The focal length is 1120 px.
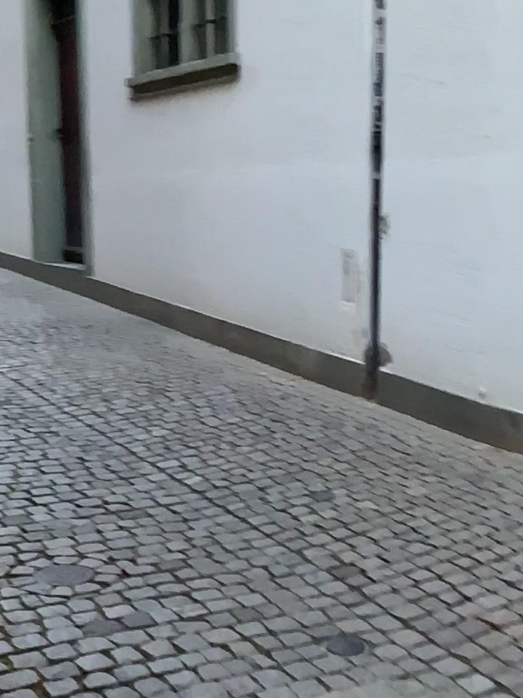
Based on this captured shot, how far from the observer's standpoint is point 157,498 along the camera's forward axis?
4.48 metres

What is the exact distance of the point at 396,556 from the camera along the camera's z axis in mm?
3895

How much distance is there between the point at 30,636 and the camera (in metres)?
3.21

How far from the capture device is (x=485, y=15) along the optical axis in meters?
4.94

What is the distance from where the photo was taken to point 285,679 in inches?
119

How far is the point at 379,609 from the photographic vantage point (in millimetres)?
3484

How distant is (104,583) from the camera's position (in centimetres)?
362
